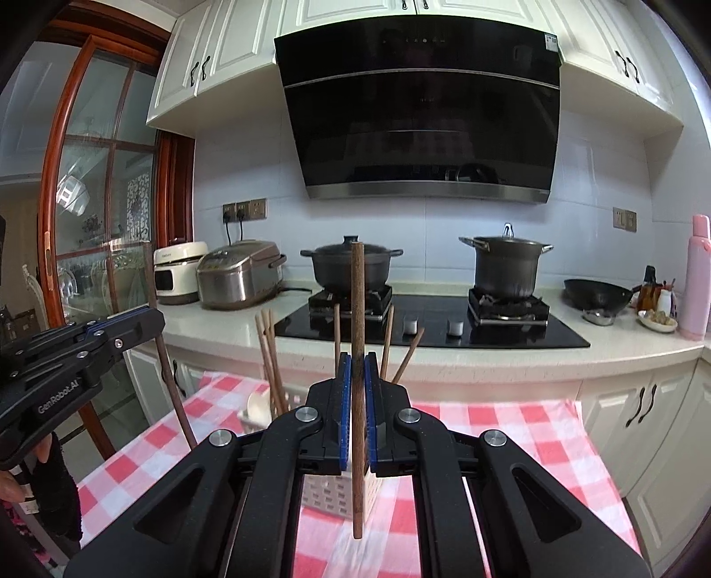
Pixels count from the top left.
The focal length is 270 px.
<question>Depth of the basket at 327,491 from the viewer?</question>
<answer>about 9.7 inches</answer>
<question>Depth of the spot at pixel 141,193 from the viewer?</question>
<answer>about 40.7 inches</answer>
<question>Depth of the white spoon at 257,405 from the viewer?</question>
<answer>about 10.8 inches</answer>
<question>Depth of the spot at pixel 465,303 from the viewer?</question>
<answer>about 34.1 inches</answer>
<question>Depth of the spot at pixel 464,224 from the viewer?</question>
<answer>about 38.1 inches</answer>
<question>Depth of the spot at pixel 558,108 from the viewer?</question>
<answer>about 21.3 inches</answer>
